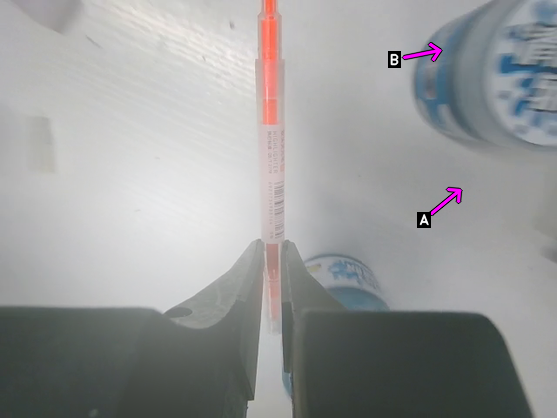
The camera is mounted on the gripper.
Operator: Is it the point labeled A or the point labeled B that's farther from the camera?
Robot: The point labeled A.
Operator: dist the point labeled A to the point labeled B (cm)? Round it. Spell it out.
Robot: Eight centimetres.
